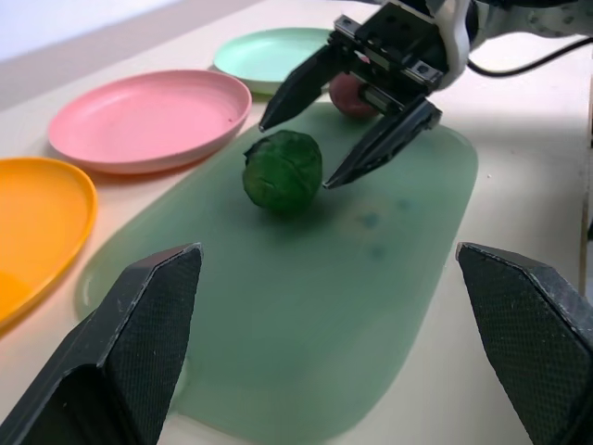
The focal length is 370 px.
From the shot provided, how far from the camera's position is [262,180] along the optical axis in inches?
9.72

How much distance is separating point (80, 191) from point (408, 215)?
0.840ft

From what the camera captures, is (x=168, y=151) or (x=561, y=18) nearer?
(x=561, y=18)

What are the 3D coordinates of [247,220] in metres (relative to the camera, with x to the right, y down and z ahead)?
(-0.036, -0.003, 0.271)

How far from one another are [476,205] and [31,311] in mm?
312

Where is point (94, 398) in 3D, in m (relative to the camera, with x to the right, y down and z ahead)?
(-0.033, 0.028, 0.058)

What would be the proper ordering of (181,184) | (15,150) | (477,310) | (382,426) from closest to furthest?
1. (477,310)
2. (382,426)
3. (181,184)
4. (15,150)

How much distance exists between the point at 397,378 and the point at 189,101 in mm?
358

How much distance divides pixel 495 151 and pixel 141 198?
307 millimetres

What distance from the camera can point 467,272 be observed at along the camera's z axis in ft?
0.322

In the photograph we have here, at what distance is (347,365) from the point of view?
0.188m

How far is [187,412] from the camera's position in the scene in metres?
0.175

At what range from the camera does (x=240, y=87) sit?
15.15 inches

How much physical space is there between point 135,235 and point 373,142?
0.183 m

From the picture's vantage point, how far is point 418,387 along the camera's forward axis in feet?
0.585

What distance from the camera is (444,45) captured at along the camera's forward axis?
208 millimetres

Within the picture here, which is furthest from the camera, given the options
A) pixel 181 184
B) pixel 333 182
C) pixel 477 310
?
pixel 181 184

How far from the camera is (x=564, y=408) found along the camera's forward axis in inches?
2.41

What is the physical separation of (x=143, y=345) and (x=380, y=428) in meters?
0.139

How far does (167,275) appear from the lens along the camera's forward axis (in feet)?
0.259

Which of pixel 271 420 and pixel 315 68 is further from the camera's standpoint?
pixel 315 68

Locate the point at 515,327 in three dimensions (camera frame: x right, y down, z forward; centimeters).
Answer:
(4.6, 2.1, 7.5)
